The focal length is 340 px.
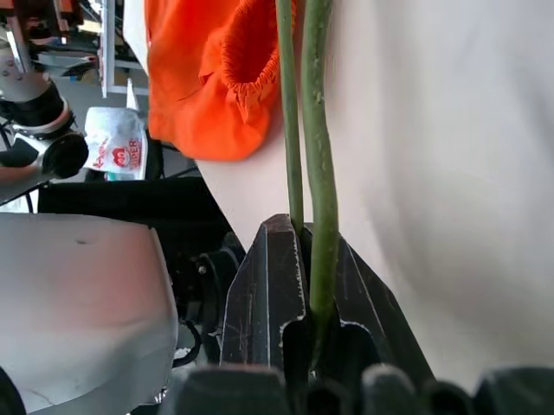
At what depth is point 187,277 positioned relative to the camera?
328 mm

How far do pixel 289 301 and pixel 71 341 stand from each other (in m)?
0.217

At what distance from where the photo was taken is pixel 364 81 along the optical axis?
0.139m

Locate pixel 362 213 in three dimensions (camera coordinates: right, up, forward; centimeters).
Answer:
(3.7, -0.4, 14.3)

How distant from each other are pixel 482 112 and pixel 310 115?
68 mm

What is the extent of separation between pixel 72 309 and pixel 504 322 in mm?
247

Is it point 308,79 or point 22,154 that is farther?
point 22,154

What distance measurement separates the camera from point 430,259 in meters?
0.116

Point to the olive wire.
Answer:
[311, 172]

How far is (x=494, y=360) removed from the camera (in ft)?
0.330

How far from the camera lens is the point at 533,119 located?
3.52 inches

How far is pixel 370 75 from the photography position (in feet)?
0.447

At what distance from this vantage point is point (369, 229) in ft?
0.459

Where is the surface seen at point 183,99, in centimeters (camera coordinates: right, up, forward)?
(-7.6, 8.7, 28.3)

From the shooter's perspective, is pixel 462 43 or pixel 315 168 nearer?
pixel 315 168

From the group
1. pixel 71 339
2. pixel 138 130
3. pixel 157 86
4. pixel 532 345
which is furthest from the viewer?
pixel 138 130

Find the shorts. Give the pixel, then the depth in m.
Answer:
(208,78), 0.230 m

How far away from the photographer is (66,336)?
0.709 feet

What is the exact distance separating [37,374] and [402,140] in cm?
24.1
